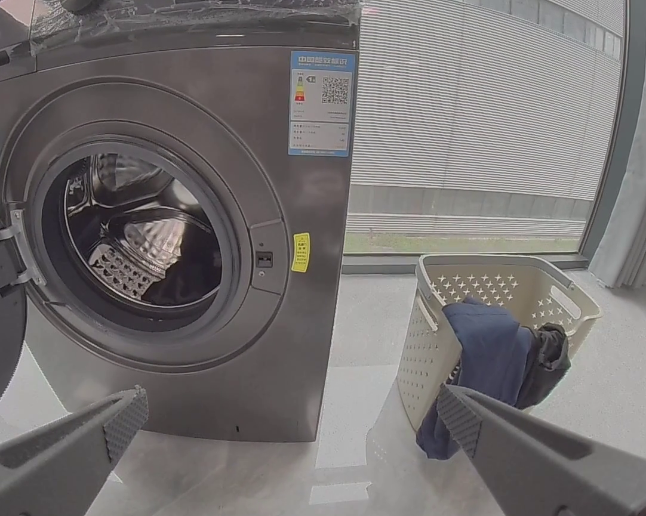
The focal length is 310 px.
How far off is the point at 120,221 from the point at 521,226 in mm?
1628

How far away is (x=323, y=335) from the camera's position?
1.483ft

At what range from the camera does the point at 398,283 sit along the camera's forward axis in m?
1.229

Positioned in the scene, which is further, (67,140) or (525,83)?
(525,83)

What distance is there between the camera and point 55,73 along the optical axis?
0.237 m

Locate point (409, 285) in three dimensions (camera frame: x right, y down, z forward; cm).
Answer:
(34.4, 11.0, 122.0)

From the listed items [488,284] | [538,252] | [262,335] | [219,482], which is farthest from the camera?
[538,252]

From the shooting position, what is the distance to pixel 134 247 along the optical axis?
0.658 metres

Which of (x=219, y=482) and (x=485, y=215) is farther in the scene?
(x=485, y=215)

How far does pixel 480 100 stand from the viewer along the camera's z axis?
3.476 feet

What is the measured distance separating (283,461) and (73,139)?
67.9 cm

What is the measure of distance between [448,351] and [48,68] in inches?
27.92

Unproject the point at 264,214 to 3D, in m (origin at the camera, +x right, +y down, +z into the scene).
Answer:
(-0.069, -0.052, 0.360)

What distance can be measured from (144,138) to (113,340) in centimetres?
34.5

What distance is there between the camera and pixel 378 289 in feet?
3.889

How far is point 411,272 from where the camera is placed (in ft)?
4.231

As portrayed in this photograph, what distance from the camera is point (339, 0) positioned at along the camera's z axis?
0.789 feet

